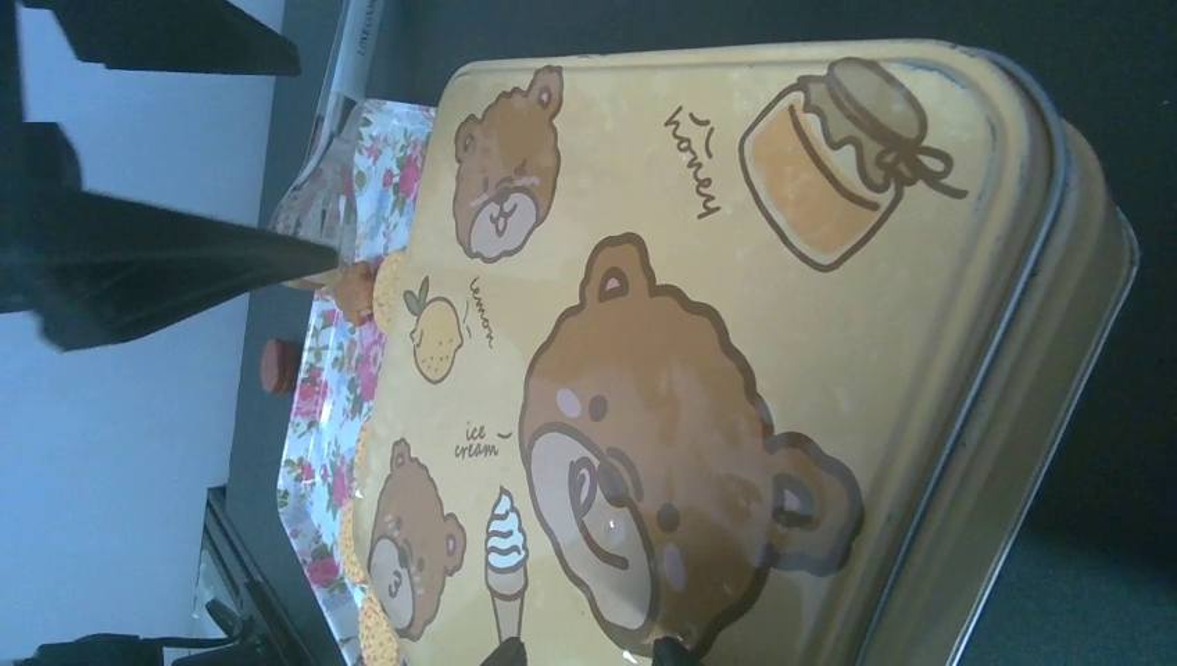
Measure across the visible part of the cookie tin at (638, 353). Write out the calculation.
Physical span ≈ 19.9 cm
Endpoints: (386, 353), (1097, 353)
Span in the image = 1097 - 386 = 711 px
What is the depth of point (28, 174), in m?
0.14
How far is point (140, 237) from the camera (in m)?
0.16
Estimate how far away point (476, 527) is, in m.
0.17
